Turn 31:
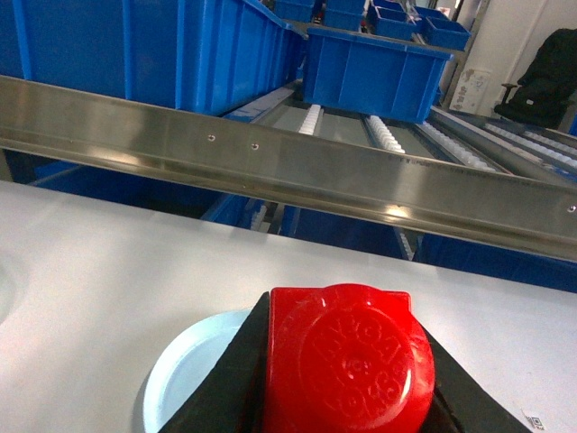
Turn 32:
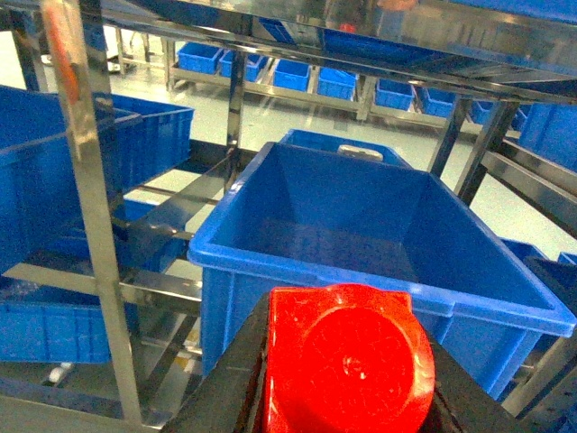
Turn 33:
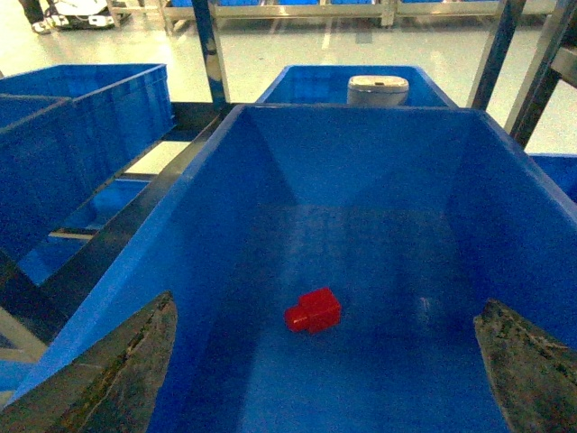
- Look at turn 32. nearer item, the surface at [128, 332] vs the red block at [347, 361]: red block at [347, 361]
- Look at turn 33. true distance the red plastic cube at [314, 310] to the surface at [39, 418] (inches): 13.7
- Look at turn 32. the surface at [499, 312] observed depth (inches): 12.3
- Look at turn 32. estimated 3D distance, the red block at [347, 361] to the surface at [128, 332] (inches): 24.4
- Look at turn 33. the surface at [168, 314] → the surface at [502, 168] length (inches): 16.7
